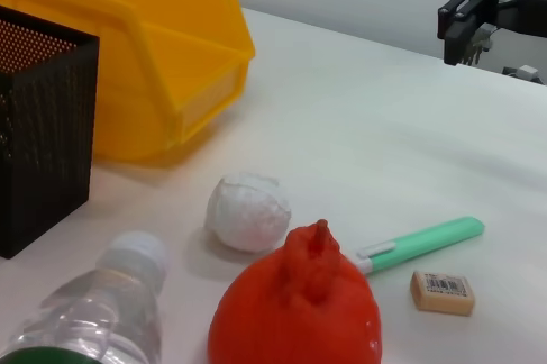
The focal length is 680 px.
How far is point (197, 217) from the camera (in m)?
0.438
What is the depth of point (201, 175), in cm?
48.5
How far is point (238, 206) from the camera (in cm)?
39.6
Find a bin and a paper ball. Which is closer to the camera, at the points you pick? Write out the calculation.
Bin: pixel (162, 11), depth ≈ 56.2 cm
Paper ball: pixel (247, 210), depth ≈ 39.5 cm
Depths: 39.5 < 56.2
Closer: paper ball
